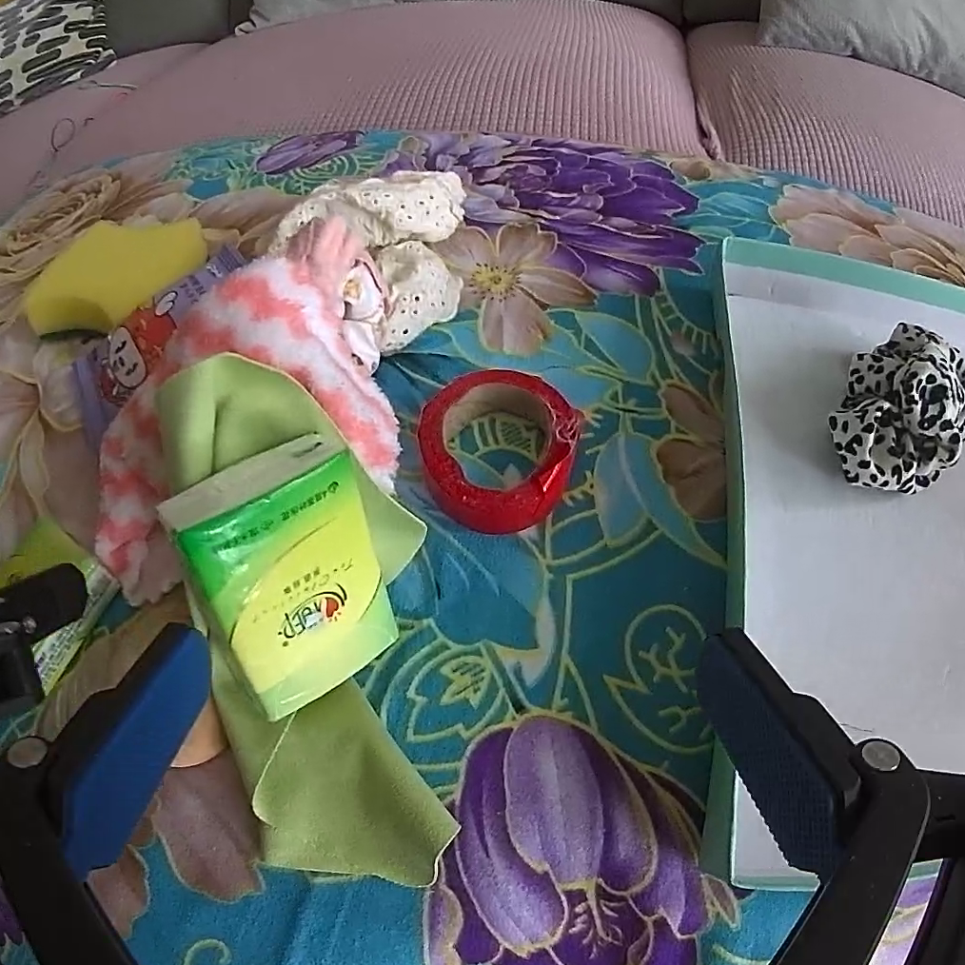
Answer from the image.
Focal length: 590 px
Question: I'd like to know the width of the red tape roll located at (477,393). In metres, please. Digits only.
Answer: 0.051

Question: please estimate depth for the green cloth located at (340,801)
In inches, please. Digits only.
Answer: 5.4

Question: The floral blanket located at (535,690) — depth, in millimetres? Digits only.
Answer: 156

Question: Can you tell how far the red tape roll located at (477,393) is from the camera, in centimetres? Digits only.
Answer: 20.3

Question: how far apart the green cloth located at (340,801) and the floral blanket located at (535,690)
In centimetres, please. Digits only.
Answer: 6.3

